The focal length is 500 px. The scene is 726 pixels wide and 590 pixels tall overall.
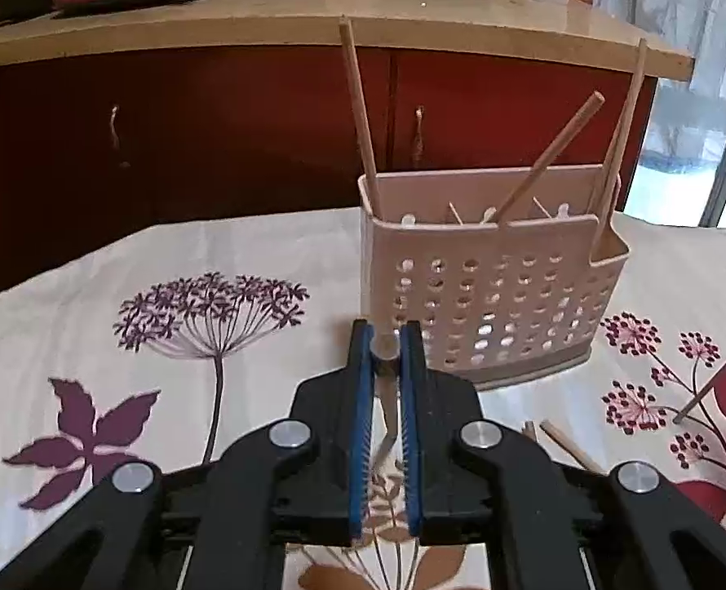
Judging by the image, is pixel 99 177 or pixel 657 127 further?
pixel 657 127

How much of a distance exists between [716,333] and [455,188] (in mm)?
306

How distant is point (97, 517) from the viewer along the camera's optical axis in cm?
6.3

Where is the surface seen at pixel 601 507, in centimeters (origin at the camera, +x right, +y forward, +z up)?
(3.8, 7.0, -3.6)

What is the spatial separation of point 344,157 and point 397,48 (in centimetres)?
16.7

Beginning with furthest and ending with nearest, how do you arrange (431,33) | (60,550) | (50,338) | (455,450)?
(431,33), (50,338), (455,450), (60,550)

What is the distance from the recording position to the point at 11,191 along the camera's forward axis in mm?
722

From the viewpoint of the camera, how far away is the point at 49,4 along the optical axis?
0.696 metres

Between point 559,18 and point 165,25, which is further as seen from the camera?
point 559,18

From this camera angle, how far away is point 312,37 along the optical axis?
21.25 inches

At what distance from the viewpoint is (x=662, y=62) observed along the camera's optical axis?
518 millimetres

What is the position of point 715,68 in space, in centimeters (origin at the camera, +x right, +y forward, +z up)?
(115.0, 120.7, 68.9)

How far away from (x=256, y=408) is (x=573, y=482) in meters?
0.292

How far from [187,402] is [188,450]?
42 mm

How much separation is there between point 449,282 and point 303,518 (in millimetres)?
228

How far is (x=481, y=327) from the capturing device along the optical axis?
32.0cm

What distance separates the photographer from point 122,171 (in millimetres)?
690

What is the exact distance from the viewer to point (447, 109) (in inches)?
24.02

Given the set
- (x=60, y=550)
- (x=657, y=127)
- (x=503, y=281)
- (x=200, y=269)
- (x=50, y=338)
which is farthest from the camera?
(x=657, y=127)

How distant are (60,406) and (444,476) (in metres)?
0.351

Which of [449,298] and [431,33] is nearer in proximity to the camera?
[449,298]

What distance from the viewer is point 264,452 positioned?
0.262ft

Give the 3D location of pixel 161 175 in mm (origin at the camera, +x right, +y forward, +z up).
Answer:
(-301, 691, 169)
